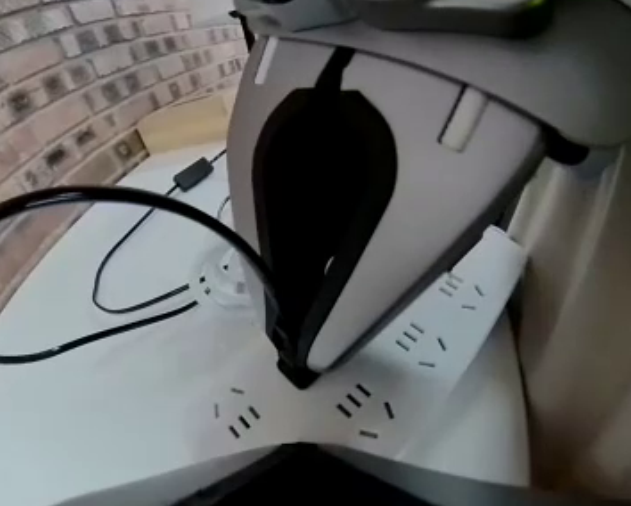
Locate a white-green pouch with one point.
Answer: white-green pouch not found
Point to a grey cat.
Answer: no grey cat in view
Point to any strip, then give the depth in cm.
Answer: [412, 342], 13.4 centimetres
What is the distance between the spot at [362, 305] and the spot at [123, 143], measured point to point?
Answer: approx. 64.7 centimetres
Compute the depth of the spot at [521, 170] in camera coordinates.
Answer: approx. 5.8 centimetres
